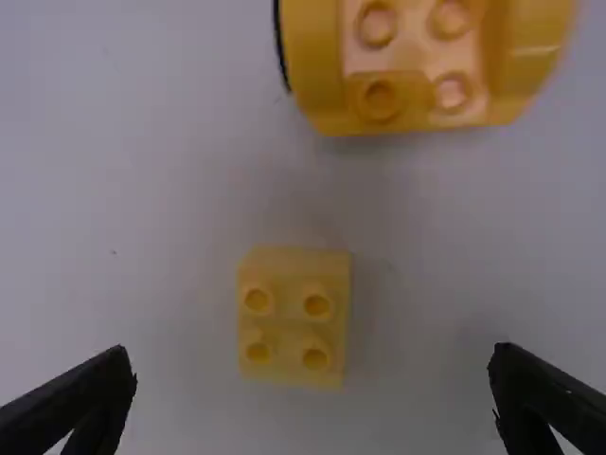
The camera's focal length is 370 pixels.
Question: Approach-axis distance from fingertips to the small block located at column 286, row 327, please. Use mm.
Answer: Approx. 12 mm.

